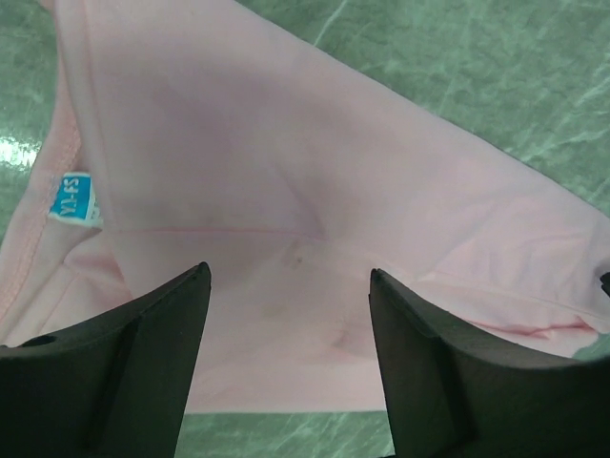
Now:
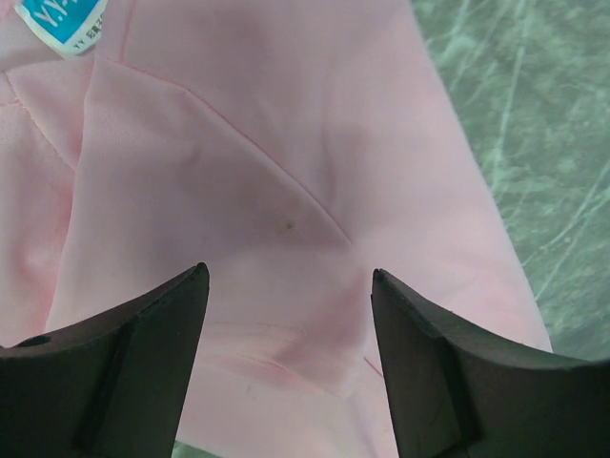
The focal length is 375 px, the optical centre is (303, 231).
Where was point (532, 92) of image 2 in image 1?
out of view
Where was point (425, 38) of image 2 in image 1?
out of view
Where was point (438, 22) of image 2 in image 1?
out of view
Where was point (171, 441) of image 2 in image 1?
on the gripper
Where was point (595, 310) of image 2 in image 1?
out of view
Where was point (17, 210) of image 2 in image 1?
out of view
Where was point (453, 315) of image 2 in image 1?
on the gripper
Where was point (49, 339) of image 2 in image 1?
on the gripper
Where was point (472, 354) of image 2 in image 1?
on the gripper
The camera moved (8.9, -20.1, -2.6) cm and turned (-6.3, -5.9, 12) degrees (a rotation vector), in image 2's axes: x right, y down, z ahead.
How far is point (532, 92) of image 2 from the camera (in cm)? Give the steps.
Same point in image 1: out of view, so can't triangulate
Depth by eye ≈ 21.8 cm
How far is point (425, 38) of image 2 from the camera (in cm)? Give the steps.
Same point in image 1: out of view, so can't triangulate
Depth by eye ≈ 17.4 cm
